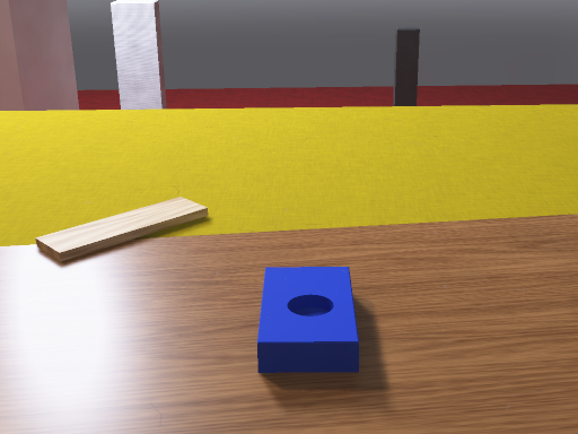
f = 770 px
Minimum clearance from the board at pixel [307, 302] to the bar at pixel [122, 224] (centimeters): 11
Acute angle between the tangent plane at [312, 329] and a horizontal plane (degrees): 0
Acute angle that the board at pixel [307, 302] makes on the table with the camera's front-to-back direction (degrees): 1
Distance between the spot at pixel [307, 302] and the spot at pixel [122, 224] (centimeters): 15
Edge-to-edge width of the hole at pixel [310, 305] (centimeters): 2
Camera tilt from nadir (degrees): 69
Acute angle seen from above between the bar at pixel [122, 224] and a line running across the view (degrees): 42
